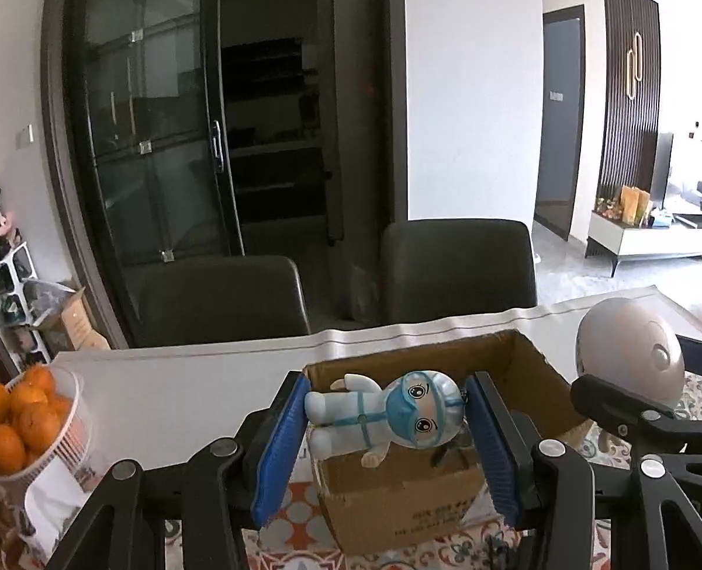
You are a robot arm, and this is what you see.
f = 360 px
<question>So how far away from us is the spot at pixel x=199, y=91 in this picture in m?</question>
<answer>Roughly 1.22 m from the viewpoint.</answer>
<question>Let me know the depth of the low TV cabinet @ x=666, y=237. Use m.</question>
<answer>2.01 m, roughly.</answer>
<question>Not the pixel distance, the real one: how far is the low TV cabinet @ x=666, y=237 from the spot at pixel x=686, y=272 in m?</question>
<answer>It comes to 0.45 m.</answer>
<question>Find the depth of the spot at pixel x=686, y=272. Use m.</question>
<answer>Roughly 2.05 m from the viewpoint.</answer>
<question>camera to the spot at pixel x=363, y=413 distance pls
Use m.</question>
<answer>Approximately 0.10 m.</answer>
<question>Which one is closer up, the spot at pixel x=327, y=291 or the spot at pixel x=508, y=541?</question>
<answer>Closer: the spot at pixel x=508, y=541</answer>
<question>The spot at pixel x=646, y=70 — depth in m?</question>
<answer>I'd estimate 1.71 m.</answer>
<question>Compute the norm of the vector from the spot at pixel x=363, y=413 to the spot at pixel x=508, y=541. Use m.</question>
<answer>They're about 0.33 m apart.</answer>
